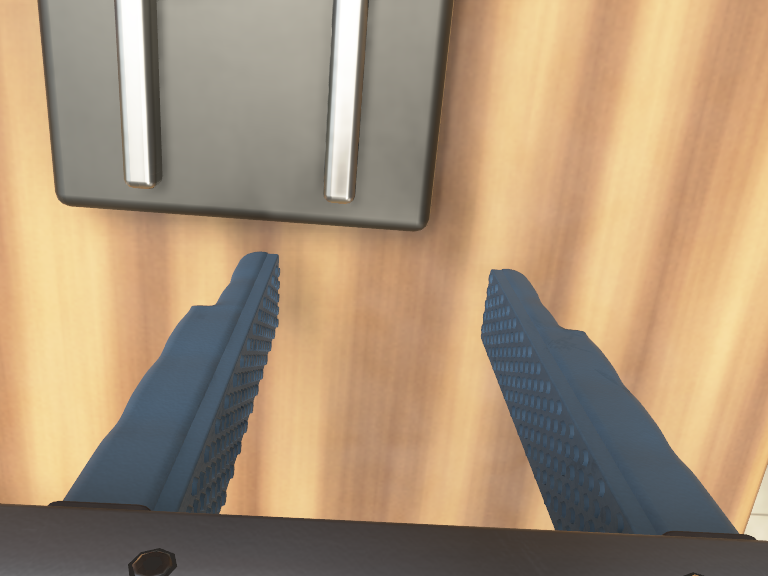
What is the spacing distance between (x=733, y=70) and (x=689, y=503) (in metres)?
0.17

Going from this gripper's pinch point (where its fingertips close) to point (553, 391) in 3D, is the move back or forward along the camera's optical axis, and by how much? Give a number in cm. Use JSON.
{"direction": "back", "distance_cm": 7.1}

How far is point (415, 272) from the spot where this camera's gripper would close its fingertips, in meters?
0.03

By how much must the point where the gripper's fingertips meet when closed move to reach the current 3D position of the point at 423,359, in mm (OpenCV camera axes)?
(15, 24, 43)

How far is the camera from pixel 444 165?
0.23m

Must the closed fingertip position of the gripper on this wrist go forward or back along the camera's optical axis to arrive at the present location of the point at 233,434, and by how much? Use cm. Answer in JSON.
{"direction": "back", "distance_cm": 7.6}

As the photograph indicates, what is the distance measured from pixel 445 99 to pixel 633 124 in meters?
0.06

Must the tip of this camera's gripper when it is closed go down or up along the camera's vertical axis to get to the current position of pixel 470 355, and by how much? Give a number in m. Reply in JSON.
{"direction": "down", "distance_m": 0.023}

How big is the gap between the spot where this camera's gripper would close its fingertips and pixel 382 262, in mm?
31

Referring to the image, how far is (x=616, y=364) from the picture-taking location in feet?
0.83

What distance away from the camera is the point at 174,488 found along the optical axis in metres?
0.10

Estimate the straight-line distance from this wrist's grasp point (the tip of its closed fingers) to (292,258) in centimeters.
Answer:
4.4

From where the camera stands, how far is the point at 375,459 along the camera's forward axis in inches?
10.48

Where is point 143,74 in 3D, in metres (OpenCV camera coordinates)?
(-0.068, -0.060, 0.187)

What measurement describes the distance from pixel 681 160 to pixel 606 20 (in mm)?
54

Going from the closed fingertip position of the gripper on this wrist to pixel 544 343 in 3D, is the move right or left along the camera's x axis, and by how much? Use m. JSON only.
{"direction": "right", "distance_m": 0.038}

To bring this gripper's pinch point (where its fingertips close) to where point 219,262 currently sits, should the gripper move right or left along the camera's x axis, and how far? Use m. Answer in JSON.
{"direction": "left", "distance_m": 0.058}

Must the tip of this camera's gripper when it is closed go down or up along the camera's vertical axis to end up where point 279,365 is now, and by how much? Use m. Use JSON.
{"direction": "down", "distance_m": 0.027}

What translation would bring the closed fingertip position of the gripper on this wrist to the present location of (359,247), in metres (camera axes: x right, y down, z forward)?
(-0.008, -0.017, 0.026)

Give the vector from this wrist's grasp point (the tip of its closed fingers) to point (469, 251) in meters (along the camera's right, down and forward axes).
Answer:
(0.031, -0.016, 0.028)
